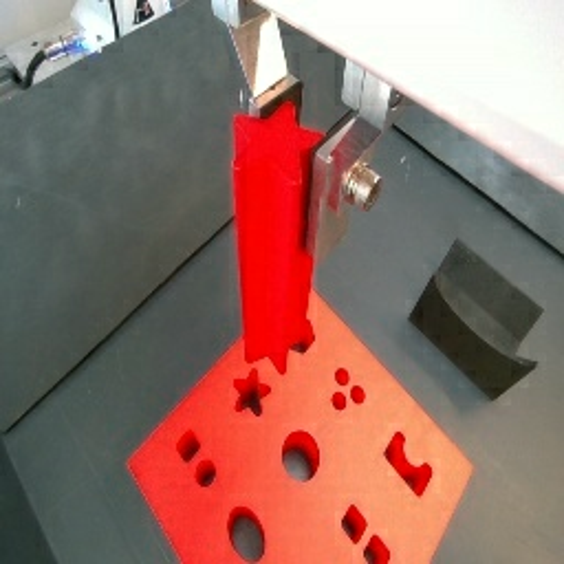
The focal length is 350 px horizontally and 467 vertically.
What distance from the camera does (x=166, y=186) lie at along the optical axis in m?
0.434

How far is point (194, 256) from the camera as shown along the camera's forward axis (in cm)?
47.1

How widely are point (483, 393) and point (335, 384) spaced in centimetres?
19.7

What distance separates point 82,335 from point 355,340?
0.308 m

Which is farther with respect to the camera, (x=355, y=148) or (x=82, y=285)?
(x=82, y=285)

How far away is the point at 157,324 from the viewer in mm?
425

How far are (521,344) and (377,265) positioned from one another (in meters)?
0.194

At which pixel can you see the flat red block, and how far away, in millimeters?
(203, 501), 301 millimeters

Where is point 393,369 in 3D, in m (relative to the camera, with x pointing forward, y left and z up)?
(0.416, -0.142, -0.077)

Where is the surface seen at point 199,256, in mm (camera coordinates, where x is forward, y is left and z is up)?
(472, 104, 28)

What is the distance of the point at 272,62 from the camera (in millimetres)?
132

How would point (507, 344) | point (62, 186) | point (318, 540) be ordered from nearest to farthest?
1. point (318, 540)
2. point (62, 186)
3. point (507, 344)

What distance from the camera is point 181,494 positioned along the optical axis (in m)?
0.302

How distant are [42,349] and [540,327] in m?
0.609

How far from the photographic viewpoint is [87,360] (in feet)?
1.317

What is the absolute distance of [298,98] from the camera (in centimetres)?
14.3

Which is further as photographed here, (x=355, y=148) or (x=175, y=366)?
(x=175, y=366)

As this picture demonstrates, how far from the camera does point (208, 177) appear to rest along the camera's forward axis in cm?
46.6
